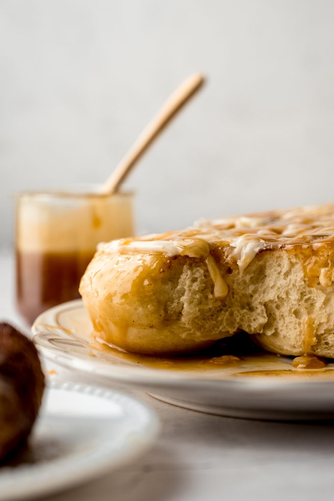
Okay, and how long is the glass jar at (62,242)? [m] 0.091 meters
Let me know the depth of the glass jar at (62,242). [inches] 23.9 inches
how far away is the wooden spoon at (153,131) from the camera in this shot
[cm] 62.3 centimeters
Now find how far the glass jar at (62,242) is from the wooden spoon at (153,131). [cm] 8.8 centimeters
